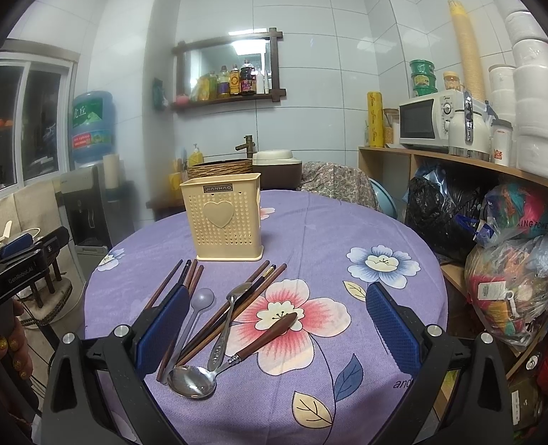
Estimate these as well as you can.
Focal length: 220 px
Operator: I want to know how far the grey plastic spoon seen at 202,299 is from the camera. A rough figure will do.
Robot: 11 inches
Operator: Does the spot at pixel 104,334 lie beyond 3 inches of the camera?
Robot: Yes
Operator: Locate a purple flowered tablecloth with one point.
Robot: 334,227
